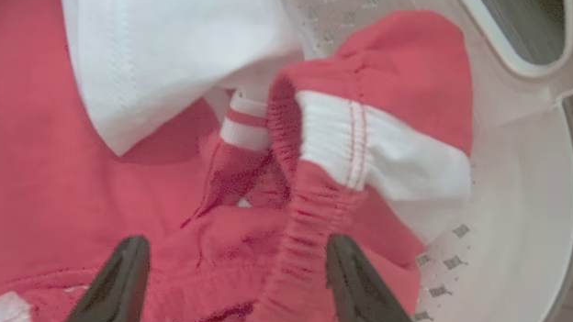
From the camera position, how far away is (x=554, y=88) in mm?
158

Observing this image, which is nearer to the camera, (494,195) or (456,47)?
(456,47)

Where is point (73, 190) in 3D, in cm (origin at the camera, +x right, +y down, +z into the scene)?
(-7.9, 1.1, 16.0)

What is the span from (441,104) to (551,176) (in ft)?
0.17

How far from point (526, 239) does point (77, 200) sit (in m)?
0.16

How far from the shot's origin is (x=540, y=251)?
159 mm

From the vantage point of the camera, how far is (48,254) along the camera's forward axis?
0.508 ft

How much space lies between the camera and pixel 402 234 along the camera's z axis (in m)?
0.16

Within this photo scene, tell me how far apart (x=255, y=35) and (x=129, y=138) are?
0.06 m

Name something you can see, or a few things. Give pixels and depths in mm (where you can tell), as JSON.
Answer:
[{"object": "red elastic waistband", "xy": [289, 264]}, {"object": "basket", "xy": [529, 244], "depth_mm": 163}]

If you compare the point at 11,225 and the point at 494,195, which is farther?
the point at 494,195

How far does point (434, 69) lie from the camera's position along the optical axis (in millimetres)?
150

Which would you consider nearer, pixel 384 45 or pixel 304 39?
pixel 384 45

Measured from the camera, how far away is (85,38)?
145 mm

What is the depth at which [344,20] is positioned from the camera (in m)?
0.20

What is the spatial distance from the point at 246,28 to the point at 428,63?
0.06 meters

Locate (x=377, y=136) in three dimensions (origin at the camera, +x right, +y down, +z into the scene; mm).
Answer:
(24, -7, 124)

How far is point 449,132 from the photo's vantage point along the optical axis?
0.15 metres
